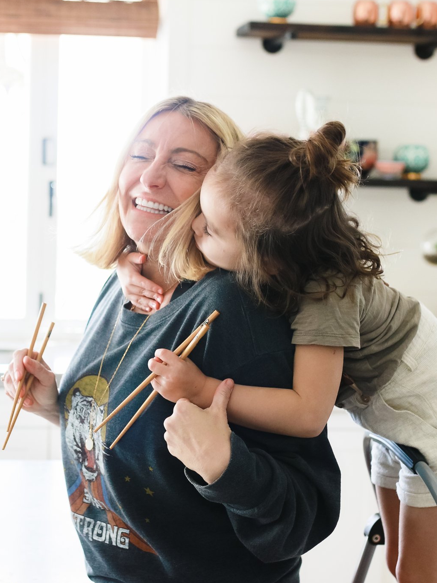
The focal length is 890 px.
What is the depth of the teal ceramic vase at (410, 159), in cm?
346.7
